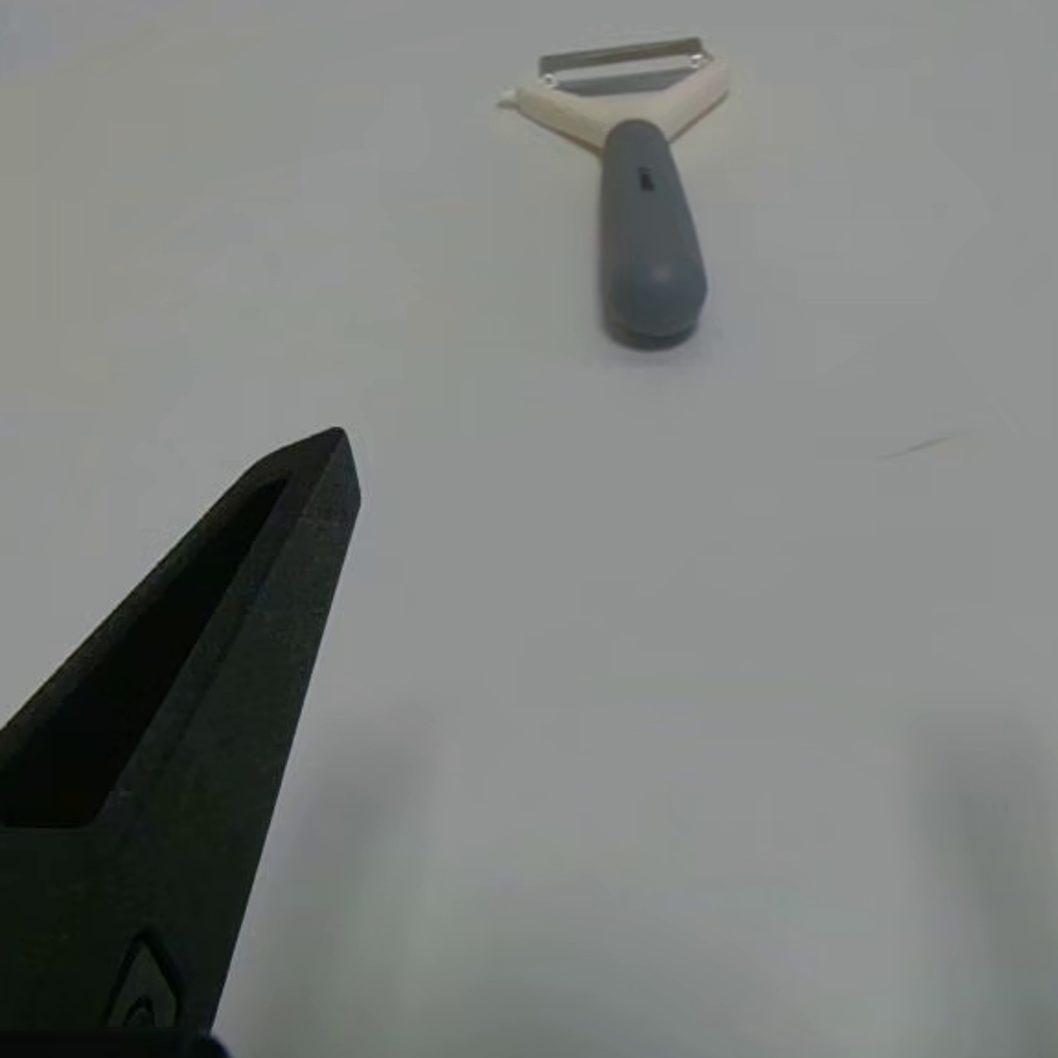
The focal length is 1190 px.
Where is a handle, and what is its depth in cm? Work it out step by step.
Pixel: (652, 269)
Endpoints: (602, 230), (694, 230)
Size in the image = 694 - 602 = 92 px
Physical size ≈ 2.0 cm
Depth = focal length · physical size / size in the image = 1190 · 2.0 / 92 = 25.9 cm
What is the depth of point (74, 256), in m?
0.31
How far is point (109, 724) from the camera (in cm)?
9.2
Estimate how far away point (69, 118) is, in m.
0.37
